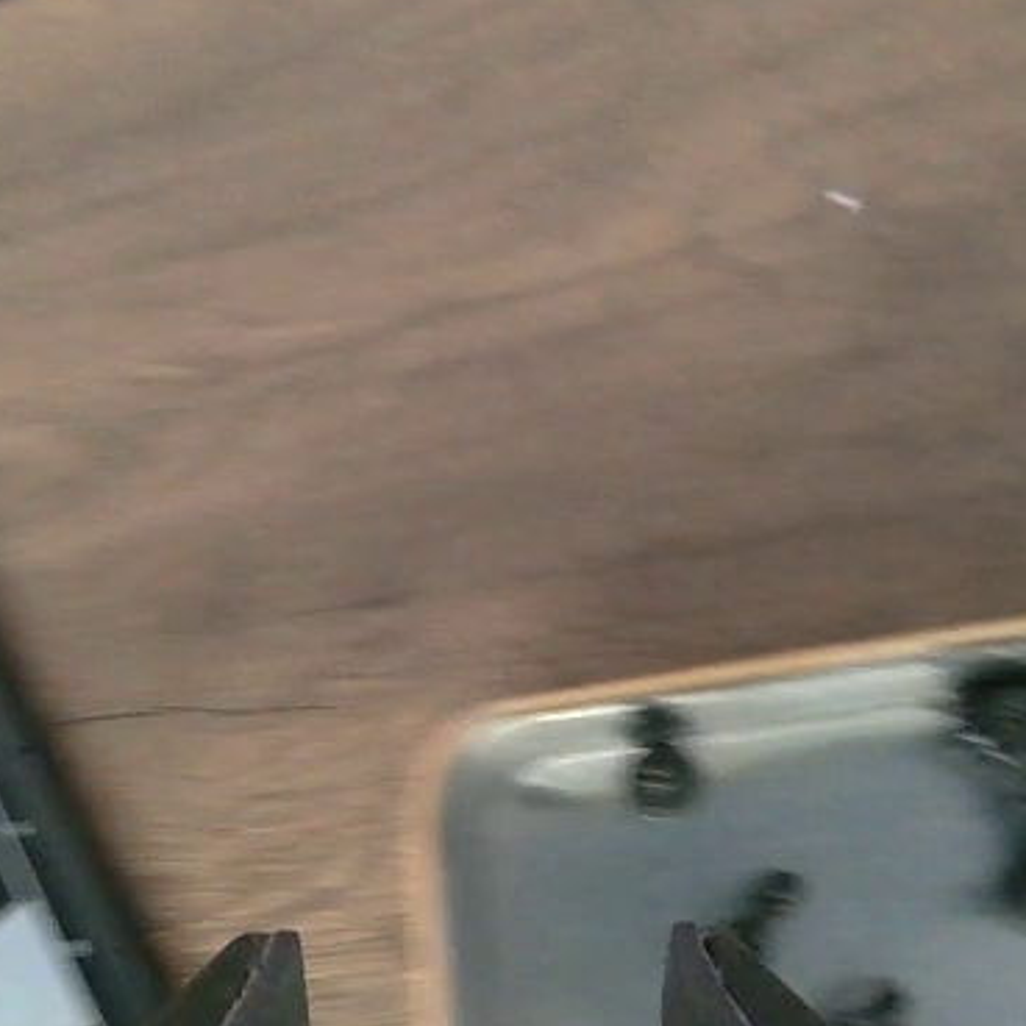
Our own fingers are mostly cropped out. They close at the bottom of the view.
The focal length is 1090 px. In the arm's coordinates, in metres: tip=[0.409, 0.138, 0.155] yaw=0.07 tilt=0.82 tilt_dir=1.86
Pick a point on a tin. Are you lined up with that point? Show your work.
Tin: pixel (526, 888)
Where the gripper would land if lowered straight down: (633, 1010)
Offset right in the picture ≈ -0.020 m
Offset up in the picture ≈ 0.024 m
Picture right, in the arm's axes = (cos(yaw), sin(yaw)) = (cos(0.07), sin(0.07)) = (0.998, 0.070)
Picture up, in the arm's axes = (-sin(yaw), cos(yaw)) = (-0.070, 0.998)
Move = offset right * picture right + offset up * picture up = -0.020 * (0.998, 0.070) + 0.024 * (-0.070, 0.998) = (-0.022, 0.023) m
Target = tip + move = (0.409, 0.138) + (-0.022, 0.023) = (0.387, 0.161) m
Distance to move = sqrt((-0.022)^2 + 0.023^2) = 0.032 m
Lined up (within 0.02 m)? 0.032 >= 0.02, so no
